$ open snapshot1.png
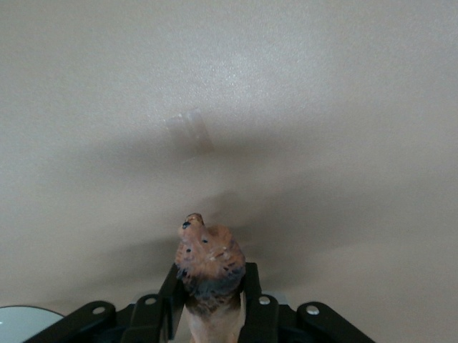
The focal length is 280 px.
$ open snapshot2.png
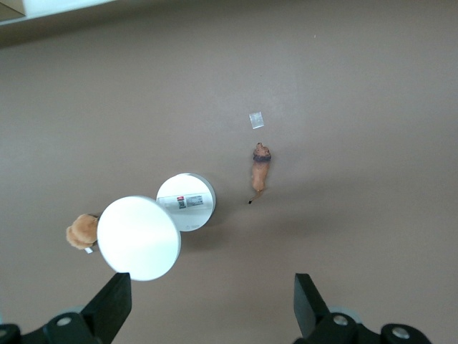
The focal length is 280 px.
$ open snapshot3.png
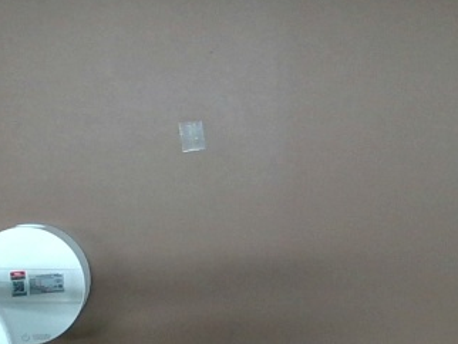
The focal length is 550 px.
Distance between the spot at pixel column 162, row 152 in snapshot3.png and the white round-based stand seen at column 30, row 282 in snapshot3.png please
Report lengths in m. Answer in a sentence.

The distance is about 0.185 meters.

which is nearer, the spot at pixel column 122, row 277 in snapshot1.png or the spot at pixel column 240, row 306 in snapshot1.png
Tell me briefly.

The spot at pixel column 240, row 306 in snapshot1.png.

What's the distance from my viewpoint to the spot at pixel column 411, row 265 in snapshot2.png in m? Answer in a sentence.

The depth is 0.569 meters.

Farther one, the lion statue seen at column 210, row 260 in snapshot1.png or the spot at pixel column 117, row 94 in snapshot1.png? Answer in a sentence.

My answer is the spot at pixel column 117, row 94 in snapshot1.png.

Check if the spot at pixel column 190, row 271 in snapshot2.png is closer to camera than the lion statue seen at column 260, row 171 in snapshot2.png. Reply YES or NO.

NO

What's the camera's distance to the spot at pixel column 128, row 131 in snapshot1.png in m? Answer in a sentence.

It's 0.177 meters away.

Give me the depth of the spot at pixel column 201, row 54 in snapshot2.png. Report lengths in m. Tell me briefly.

Roughly 0.557 meters from the viewpoint.

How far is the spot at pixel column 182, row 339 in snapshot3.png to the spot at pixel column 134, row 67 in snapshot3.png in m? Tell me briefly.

Best guess: 0.285 meters.

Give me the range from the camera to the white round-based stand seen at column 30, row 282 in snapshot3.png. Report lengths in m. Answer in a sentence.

I'd estimate 0.523 meters.

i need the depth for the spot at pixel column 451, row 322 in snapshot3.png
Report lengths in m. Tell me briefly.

About 0.598 meters from the camera.

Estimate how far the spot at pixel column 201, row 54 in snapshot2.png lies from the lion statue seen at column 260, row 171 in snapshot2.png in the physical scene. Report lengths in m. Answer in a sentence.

I get 0.264 meters.

